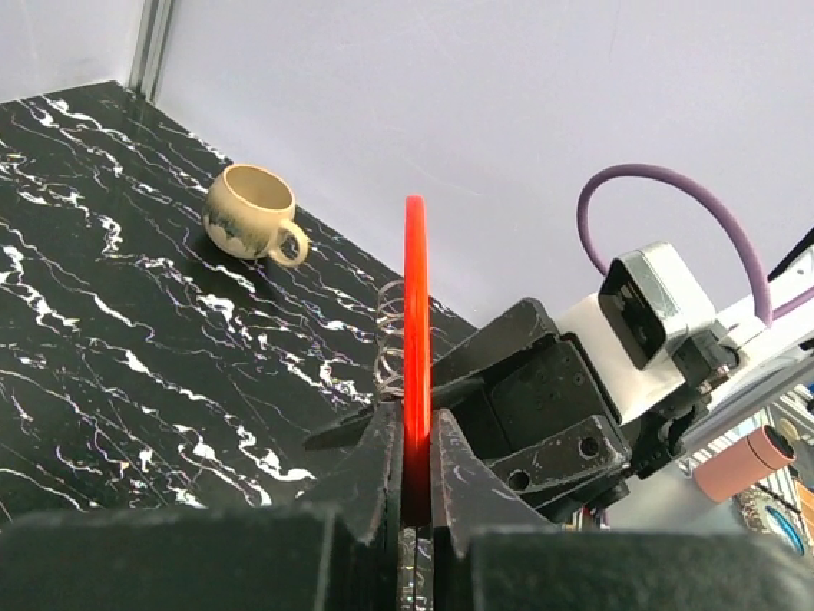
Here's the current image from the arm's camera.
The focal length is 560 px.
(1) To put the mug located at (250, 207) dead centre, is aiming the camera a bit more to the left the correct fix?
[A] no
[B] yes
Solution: [B]
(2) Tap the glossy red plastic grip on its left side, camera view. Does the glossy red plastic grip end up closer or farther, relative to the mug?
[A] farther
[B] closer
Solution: [A]
